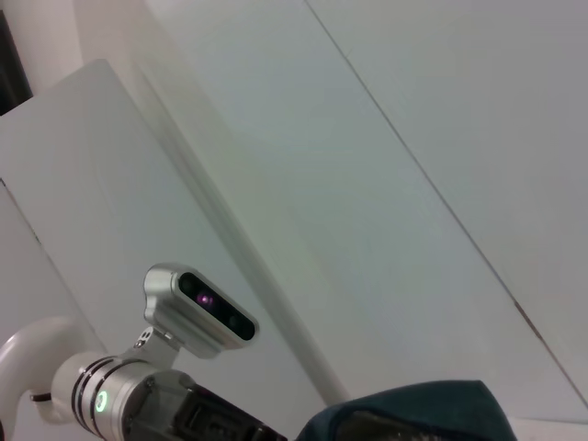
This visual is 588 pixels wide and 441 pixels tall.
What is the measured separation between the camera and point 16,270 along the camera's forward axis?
4.179ft

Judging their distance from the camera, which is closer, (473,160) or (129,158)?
(473,160)

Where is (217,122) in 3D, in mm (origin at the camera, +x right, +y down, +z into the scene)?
(-144, -172, 964)

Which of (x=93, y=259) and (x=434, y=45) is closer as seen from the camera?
(x=434, y=45)

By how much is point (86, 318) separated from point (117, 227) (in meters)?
0.216

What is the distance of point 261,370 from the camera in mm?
1242

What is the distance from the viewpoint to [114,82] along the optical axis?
1.278m

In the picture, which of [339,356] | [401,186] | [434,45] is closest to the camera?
[434,45]

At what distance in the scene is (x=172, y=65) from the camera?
1010 millimetres

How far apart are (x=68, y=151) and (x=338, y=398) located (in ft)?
2.700

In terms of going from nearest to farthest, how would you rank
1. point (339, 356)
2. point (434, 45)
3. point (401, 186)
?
point (434, 45)
point (401, 186)
point (339, 356)

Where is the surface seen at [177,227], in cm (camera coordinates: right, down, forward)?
(-27.7, 1.2, 125.6)

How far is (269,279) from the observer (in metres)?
1.183

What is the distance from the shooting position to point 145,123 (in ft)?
4.156

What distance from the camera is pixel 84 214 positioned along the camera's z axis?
4.176 ft

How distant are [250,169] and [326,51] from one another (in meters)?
0.382

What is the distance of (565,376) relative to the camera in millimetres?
570

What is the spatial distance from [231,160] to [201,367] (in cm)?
51.4

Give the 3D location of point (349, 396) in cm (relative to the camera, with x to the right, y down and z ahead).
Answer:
(10.0, 35.6, 114.0)

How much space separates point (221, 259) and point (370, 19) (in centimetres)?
82.3

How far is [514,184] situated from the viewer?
0.471 metres

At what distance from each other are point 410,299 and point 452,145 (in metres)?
0.266

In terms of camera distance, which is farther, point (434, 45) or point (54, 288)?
point (54, 288)
